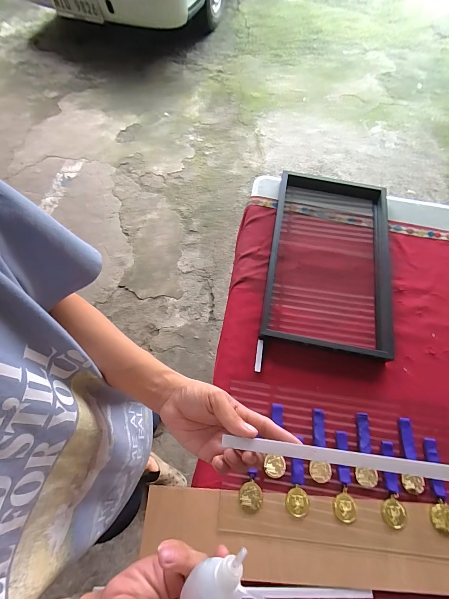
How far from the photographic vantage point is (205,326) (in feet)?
4.887

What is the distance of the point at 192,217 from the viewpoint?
1.801 m

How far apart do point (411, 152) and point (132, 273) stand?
227.4 cm

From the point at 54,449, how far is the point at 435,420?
78.5 cm

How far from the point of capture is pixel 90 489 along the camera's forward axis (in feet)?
1.253

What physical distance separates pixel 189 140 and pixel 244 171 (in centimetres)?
50.6

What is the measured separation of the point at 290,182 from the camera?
931 millimetres

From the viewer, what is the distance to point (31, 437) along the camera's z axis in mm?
257

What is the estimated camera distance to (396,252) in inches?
33.68

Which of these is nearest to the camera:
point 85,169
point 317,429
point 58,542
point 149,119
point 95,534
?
point 58,542

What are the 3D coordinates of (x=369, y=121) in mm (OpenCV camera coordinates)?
(1190, -1460, 2269)

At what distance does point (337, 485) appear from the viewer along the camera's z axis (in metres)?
0.626

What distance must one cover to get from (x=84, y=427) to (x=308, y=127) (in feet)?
8.625

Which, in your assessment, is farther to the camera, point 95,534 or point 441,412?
point 441,412

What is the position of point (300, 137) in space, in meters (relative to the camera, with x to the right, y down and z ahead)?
(0.618, -1.321, 2.255)

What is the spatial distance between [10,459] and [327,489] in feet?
2.091

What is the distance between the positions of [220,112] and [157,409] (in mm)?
2596

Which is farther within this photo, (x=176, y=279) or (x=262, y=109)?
(x=262, y=109)

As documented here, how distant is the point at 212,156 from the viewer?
202.1 centimetres

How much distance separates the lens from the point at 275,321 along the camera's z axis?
0.780 m

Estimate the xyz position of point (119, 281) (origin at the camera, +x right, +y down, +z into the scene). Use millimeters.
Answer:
(-599, -101, 1584)

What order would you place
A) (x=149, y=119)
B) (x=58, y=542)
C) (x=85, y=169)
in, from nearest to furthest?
(x=58, y=542), (x=85, y=169), (x=149, y=119)

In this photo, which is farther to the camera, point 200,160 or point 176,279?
point 200,160
